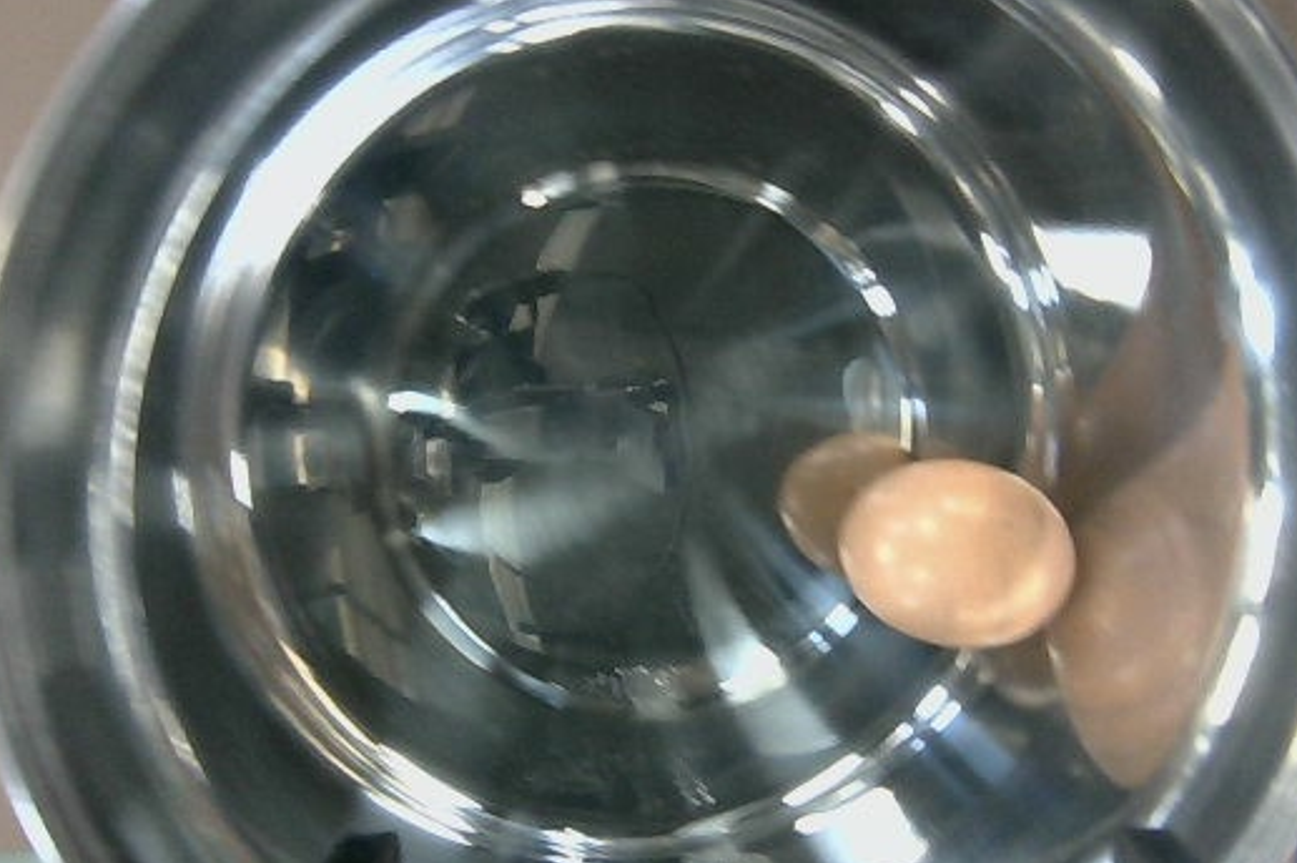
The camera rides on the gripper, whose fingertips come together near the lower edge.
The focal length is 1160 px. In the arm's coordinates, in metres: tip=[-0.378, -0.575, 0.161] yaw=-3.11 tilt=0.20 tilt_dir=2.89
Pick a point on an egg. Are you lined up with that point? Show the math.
Egg: pixel (957, 550)
Where the gripper would land: (608, 589)
Gap right in the image ≈ 0.068 m
Gap up in the image ≈ 0.020 m
Image right, in the arm's axes = (cos(yaw), sin(yaw)) = (cos(-3.11), sin(-3.11)) = (-1.000, -0.032)
Image up, in the arm's axes = (-sin(yaw), cos(yaw)) = (0.032, -1.000)
Move = gap right · image right + gap up · image up = 0.068 · (-1.000, -0.032) + 0.020 · (0.032, -1.000) = (-0.067, -0.022) m
New position = tip + move = (-0.378, -0.575) + (-0.067, -0.022) = (-0.445, -0.597) m
Distance to move = √((-0.067)² + (-0.022)²) = 0.071 m
Lined up (within 0.02 m)? 0.071 ≥ 0.02, so no
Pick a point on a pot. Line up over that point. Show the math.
Pot: pixel (492, 191)
Where the gripper would land: (608, 589)
Gap right in the image ≈ -0.025 m
Gap up in the image ≈ 0.097 m
Image right, in the arm's axes = (cos(yaw), sin(yaw)) = (cos(-3.11), sin(-3.11)) = (-1.000, -0.032)
Image up, in the arm's axes = (-sin(yaw), cos(yaw)) = (0.032, -1.000)
Move = gap right · image right + gap up · image up = -0.025 · (-1.000, -0.032) + 0.097 · (0.032, -1.000) = (0.028, -0.096) m
New position = tip + move = (-0.378, -0.575) + (0.028, -0.096) = (-0.350, -0.671) m
Distance to move = √(0.028² + (-0.096)²) = 0.100 m
Lined up before the move (within 0.02 m)? 0.100 ≥ 0.02, so no
